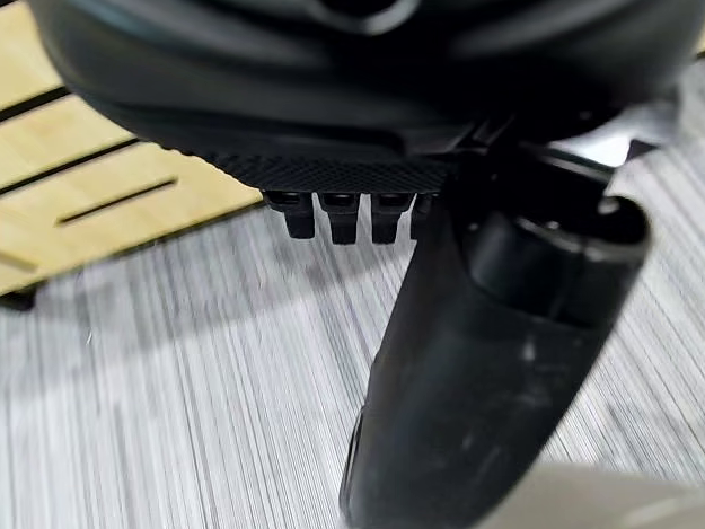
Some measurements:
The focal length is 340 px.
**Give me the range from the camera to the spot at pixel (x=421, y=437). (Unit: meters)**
0.068 m

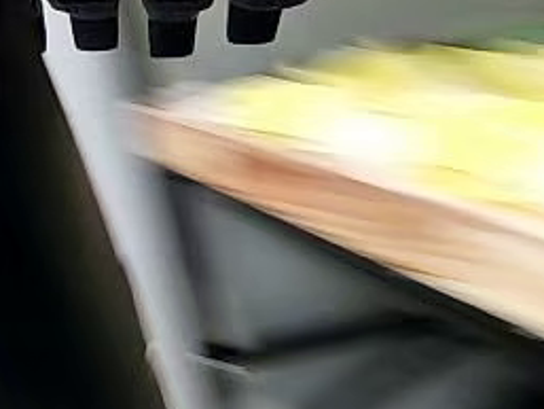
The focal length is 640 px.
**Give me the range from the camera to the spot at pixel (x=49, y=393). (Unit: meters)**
0.069 m

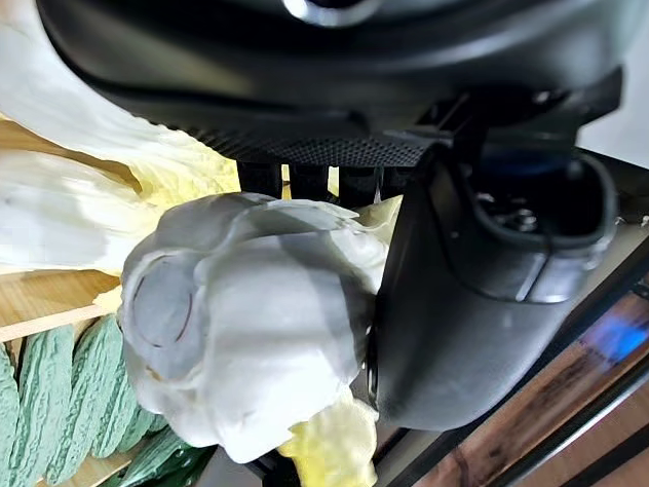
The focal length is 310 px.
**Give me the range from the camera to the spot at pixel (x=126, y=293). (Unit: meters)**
0.075 m

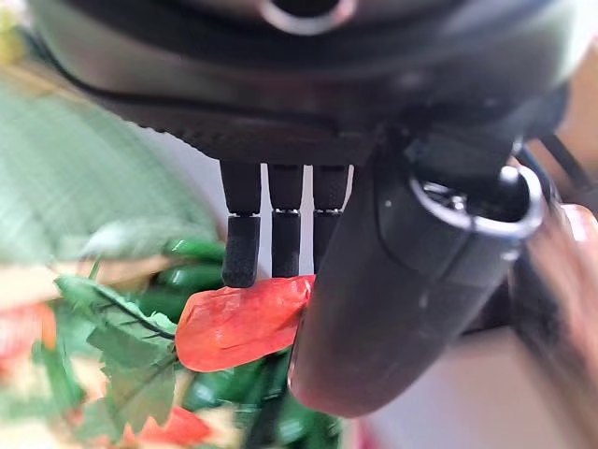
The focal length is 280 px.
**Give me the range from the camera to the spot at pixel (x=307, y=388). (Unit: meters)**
0.087 m

